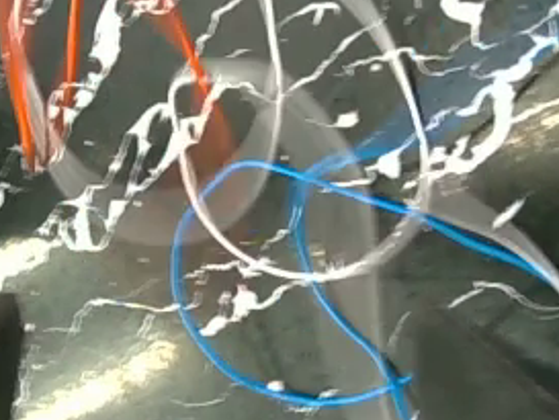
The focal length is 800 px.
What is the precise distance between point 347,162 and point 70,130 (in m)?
0.136

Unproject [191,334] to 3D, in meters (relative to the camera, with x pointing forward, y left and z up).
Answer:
(0.288, 0.032, -0.045)

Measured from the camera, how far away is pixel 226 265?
280 mm

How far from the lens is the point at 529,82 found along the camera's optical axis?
0.222 metres

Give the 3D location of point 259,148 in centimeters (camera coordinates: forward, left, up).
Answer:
(27.5, 0.7, 2.1)

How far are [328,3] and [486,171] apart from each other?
7.7 centimetres

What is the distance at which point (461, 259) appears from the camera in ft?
0.755

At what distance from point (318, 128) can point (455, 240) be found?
0.059 metres

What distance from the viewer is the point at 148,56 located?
0.309 metres

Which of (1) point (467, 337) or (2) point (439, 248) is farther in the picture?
(2) point (439, 248)

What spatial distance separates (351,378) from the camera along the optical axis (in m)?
0.248

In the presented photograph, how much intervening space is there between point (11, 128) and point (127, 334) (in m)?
0.119

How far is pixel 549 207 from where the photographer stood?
21.7cm

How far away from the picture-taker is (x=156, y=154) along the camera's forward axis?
0.303 metres

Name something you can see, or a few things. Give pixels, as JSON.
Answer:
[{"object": "orange cable", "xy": [74, 9]}]

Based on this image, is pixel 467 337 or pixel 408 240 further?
pixel 408 240

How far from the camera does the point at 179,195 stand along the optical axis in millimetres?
295

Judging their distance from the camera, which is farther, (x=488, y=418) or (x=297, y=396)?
(x=297, y=396)
